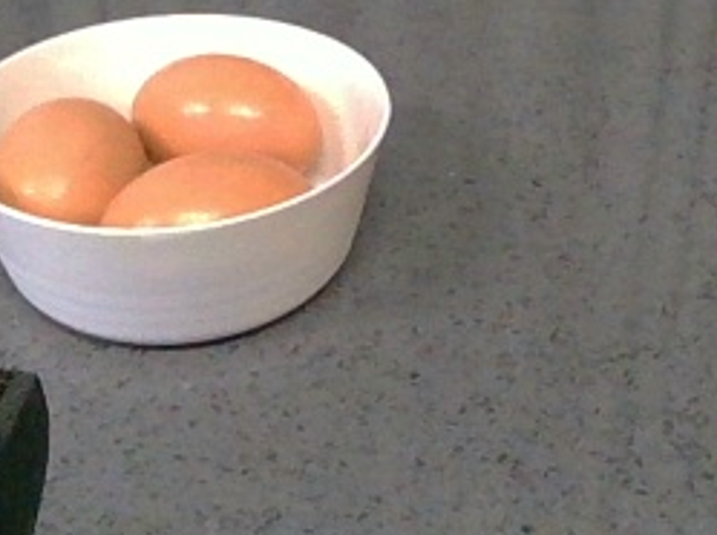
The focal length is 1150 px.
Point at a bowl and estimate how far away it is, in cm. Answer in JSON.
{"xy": [220, 280], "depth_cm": 27.4}
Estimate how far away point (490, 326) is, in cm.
30.2
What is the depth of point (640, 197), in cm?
35.8
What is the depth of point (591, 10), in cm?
48.5
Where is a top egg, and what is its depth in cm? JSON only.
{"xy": [214, 102], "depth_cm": 32.8}
